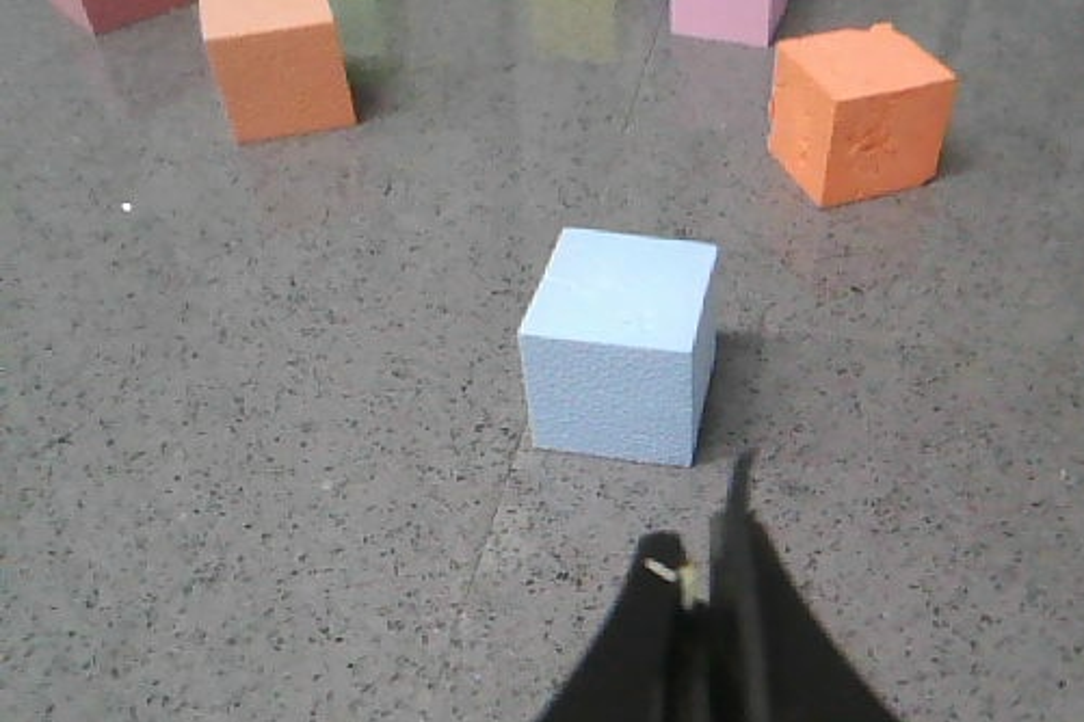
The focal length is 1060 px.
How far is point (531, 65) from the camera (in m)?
0.61
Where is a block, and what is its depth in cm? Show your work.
Position in the image: (617, 331)
Edge pixels: (604, 455), (629, 236)
Apparent size = sqrt((629 - 604)^2 + (455 - 236)^2) = 220 px
Real size: about 8.1 cm
Depth = focal length * real size / apparent size = 1060 * 8.1 / 220 = 39.0 cm
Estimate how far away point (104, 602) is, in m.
0.34
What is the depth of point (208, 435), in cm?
39.5
